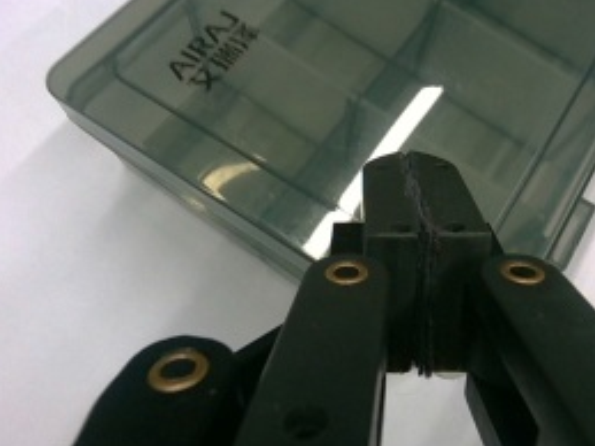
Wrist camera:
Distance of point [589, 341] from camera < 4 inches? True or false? True
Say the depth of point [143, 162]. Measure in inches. From the lens, point [143, 162] is about 5.7 inches away.
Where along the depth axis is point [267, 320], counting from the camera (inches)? In this image, the depth of point [267, 320] is roughly 6.5 inches.
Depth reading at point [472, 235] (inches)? Point [472, 235] sits 3.1 inches from the camera.
